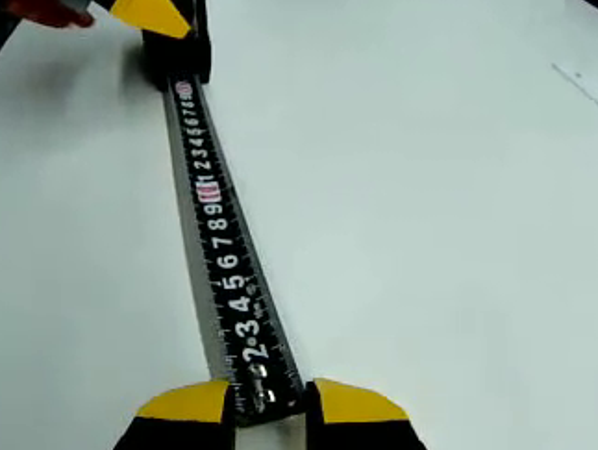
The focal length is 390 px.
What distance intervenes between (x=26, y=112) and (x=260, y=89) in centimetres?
17.4

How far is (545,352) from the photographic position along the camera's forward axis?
142 millimetres

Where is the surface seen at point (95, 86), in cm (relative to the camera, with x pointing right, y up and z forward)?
(-14.9, 9.9, 24.6)

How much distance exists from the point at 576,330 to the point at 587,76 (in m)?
0.31

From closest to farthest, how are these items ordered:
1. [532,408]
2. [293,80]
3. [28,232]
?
[532,408], [28,232], [293,80]

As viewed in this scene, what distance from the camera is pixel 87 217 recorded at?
6.82 inches

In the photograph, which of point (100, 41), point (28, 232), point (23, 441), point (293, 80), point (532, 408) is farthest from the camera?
point (100, 41)

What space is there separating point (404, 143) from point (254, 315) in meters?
0.14

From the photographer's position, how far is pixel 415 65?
27.8cm

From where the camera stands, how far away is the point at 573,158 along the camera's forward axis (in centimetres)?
22.4

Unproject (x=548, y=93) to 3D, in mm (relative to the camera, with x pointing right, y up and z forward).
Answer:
(219, 106, 275)

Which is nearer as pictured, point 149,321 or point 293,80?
point 149,321

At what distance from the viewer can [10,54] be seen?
0.29 meters

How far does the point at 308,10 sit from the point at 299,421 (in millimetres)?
344

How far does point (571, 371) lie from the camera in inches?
5.36

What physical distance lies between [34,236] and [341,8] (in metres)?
0.34

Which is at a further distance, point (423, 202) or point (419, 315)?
point (423, 202)

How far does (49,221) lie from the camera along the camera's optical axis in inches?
6.69

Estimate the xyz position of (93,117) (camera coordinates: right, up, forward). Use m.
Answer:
(-0.133, 0.068, 0.223)

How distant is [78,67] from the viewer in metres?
0.26

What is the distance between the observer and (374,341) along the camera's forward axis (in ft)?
0.48

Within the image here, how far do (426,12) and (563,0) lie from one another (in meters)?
0.42

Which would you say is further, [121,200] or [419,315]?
[121,200]
